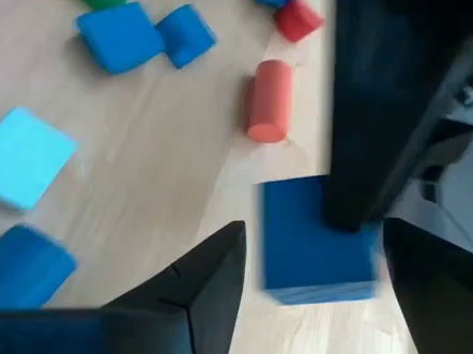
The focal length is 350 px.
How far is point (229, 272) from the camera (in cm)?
8.4
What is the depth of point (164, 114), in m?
0.221
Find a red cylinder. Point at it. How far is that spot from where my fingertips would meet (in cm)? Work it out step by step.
Where the fingertips would meet: at (311, 231), depth ≈ 10.9 cm
Red cylinder: at (271, 86), depth ≈ 26.6 cm
Forward = object depth - fingertip depth = 26.6 - 10.9 = 15.7 cm
Right of the fingertips ≈ -1.6 cm
Down from the fingertips ≈ -8.5 cm
Total distance = sqrt(forward^2 + right^2 + down^2) = sqrt(15.7^2 + (-1.6)^2 + (-8.5)^2) = 17.9 cm
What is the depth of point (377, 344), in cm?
32.7
